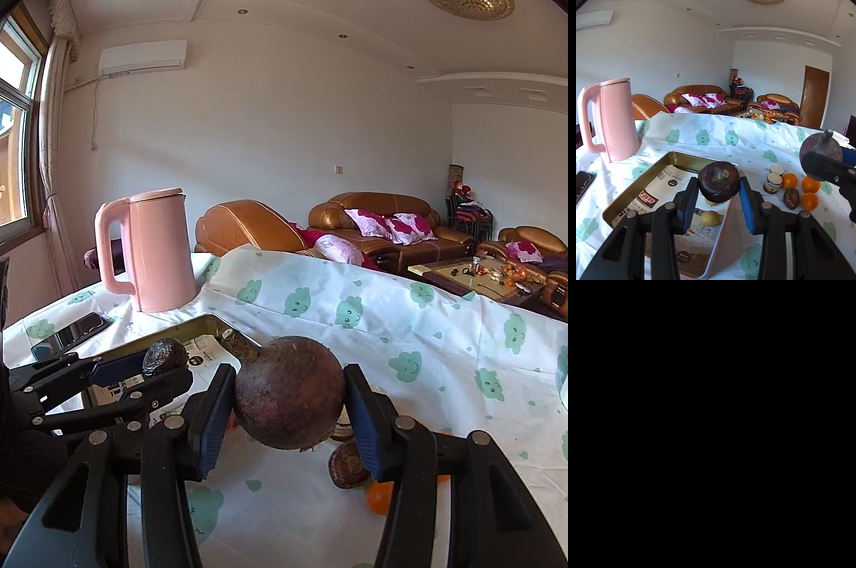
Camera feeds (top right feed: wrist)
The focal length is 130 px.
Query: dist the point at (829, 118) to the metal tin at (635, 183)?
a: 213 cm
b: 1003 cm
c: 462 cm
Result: c
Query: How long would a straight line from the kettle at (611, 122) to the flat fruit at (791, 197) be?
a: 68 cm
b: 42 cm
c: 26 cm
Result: b
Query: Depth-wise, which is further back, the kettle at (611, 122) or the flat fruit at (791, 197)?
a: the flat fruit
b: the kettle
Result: b
